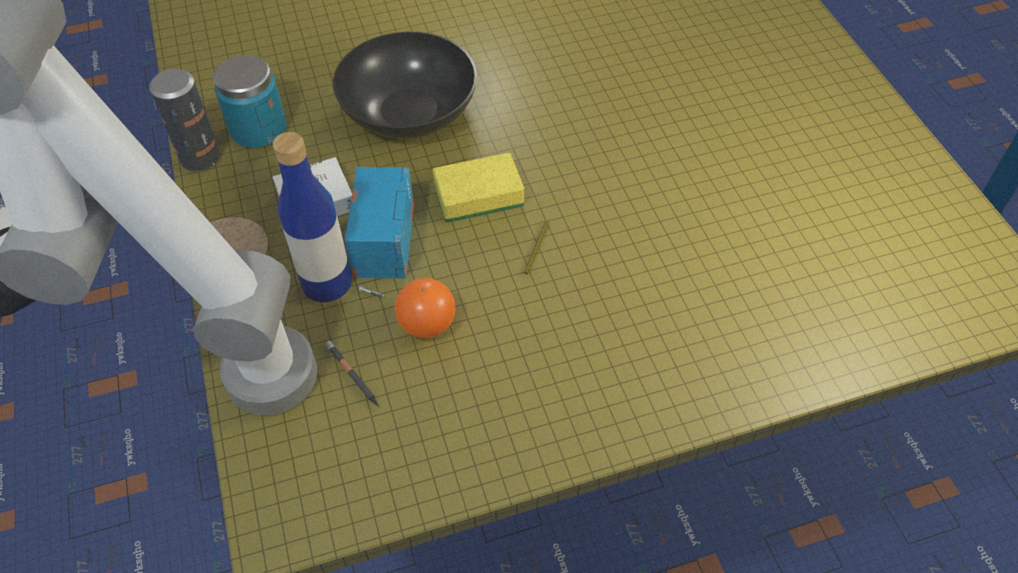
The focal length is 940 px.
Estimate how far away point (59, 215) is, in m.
0.76
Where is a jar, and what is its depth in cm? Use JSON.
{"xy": [249, 100], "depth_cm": 119.0}
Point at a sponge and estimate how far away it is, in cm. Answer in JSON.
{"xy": [478, 187], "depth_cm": 116.4}
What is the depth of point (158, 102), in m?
1.14
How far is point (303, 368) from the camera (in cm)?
100.9
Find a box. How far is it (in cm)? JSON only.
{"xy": [379, 222], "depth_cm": 108.4}
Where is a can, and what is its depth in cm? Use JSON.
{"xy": [185, 119], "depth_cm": 115.7}
